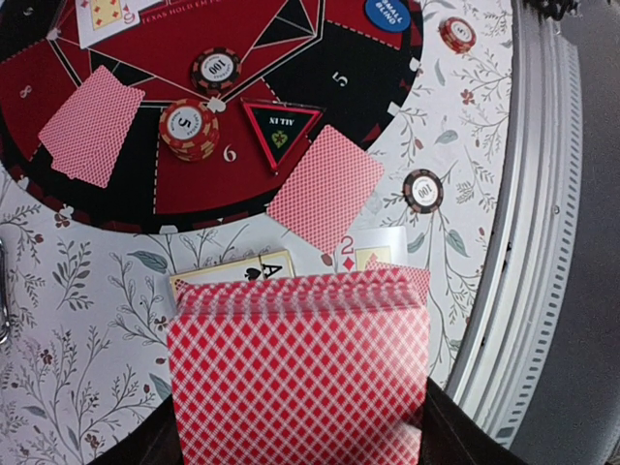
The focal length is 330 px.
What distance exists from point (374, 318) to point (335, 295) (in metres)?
0.011

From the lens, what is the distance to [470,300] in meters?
0.284

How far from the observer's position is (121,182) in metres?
0.235

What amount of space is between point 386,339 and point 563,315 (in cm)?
38.0

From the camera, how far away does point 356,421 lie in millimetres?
71

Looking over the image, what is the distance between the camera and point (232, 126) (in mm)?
251

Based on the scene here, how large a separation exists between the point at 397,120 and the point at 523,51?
0.750ft

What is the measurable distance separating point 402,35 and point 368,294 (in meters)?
0.298

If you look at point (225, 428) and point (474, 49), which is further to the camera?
point (474, 49)

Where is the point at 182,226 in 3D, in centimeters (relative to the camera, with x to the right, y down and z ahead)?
(-9.6, -0.1, 24.3)

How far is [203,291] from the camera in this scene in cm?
7.6

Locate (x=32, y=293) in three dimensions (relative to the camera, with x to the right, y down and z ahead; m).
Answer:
(-0.243, 0.058, 0.219)

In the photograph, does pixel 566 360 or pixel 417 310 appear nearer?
pixel 417 310

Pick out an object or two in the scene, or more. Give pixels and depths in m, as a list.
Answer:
- deck [301,373]: 0.069 m

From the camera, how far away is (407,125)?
27.7 centimetres

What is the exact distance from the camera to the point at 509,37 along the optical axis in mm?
308

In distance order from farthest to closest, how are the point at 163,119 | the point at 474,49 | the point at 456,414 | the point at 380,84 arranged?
the point at 474,49 → the point at 380,84 → the point at 163,119 → the point at 456,414

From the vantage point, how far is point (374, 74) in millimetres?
273
